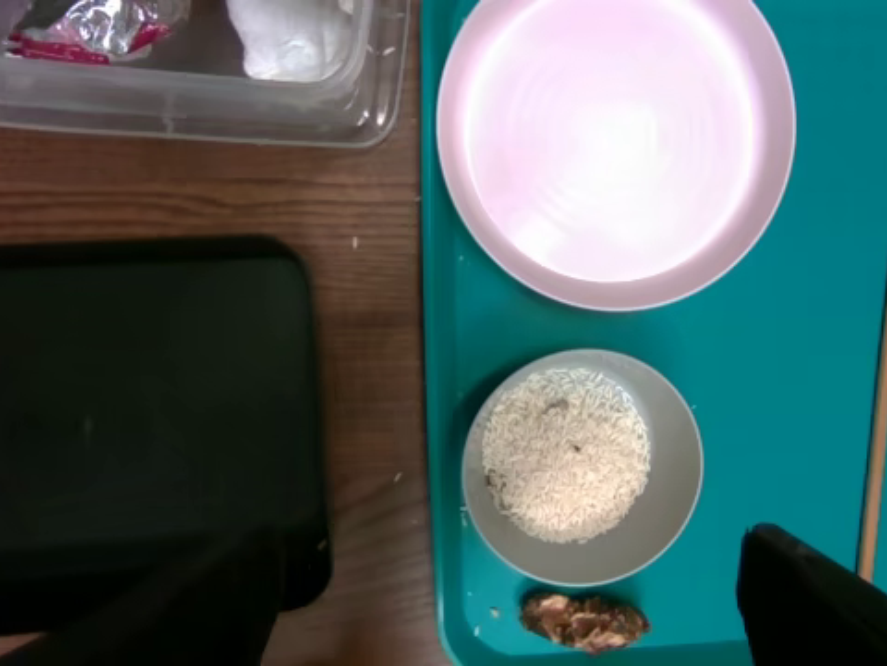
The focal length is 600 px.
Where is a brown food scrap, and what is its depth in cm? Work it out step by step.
Position in the image: (595, 626)
Endpoints: (523, 605), (638, 637)
Apparent size = sqrt((638 - 523)^2 + (637 - 605)^2) = 119 px
Real size: about 6.6 cm
Distance = focal length * real size / apparent size = 600 * 6.6 / 119 = 33.3 cm
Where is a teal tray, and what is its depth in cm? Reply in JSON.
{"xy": [760, 345], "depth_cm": 34.4}
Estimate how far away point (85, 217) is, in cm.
30.7
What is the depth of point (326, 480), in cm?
33.1
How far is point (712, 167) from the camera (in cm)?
32.5
